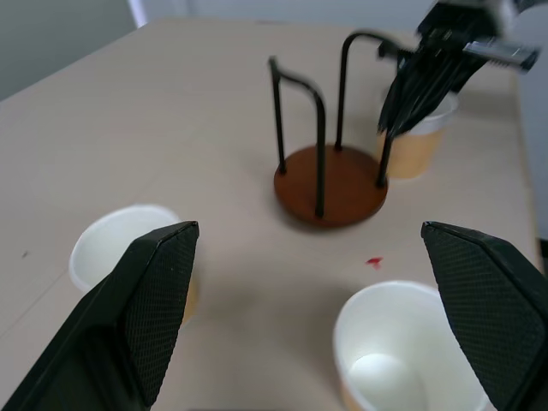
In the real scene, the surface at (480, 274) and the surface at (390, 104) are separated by 201 mm, point to point.
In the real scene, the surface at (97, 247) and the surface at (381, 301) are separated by 195 mm, point to point.
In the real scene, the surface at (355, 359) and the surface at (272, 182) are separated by 203 mm, point to point.
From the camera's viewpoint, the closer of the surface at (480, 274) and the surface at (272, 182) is the surface at (480, 274).
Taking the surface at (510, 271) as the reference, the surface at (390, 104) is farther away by 181 mm.
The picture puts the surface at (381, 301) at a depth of 199 mm.
